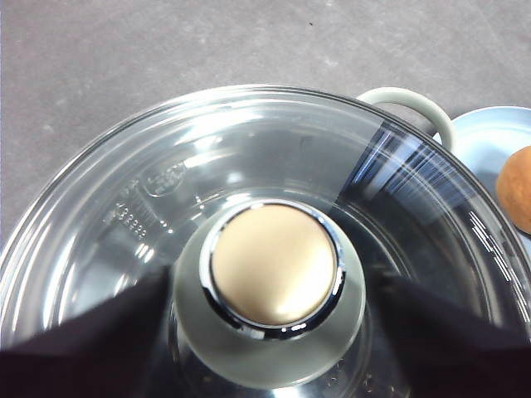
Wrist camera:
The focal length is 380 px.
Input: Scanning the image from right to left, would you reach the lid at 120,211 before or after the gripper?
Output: After
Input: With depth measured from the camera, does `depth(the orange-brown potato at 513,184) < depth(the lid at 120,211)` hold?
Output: No
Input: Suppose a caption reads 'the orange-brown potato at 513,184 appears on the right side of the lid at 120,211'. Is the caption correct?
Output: Yes
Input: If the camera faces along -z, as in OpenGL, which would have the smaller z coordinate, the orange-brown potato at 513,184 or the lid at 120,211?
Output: The orange-brown potato
